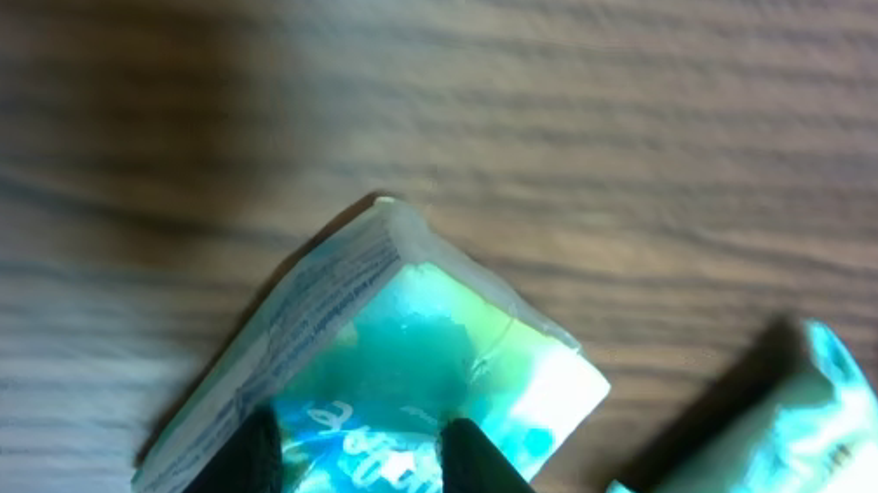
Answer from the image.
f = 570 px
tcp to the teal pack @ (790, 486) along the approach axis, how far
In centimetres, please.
2.0 cm
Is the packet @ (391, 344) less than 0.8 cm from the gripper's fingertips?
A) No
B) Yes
A
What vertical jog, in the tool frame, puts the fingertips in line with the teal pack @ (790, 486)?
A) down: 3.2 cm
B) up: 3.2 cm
A
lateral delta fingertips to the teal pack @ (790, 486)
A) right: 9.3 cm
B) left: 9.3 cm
A
